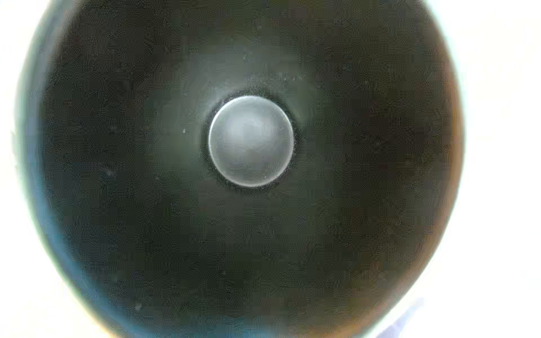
Operator: I need to know: is the spot at (458, 165) over 100 mm from the camera? Yes or no?
Robot: no
Operator: I need to know: is the spot at (141, 260) over 200 mm from the camera? Yes or no?
Robot: no
Operator: I need to know: is the spot at (177, 301) over 30 mm from the camera? Yes or no?
Robot: yes
Operator: I need to know: is the spot at (58, 266) over 80 mm from the camera? Yes or no?
Robot: no
Operator: I need to know: is the spot at (281, 308) over 29 mm from the camera? Yes or no?
Robot: yes
Operator: I need to know: is the spot at (86, 151) over 48 mm from the camera? Yes or no?
Robot: yes
Operator: From the camera, how far is the spot at (42, 177)?
Robot: Around 49 mm.
Operator: Any idea how far the spot at (58, 266) is from the spot at (86, 151)?
Robot: I'd say 31 mm.
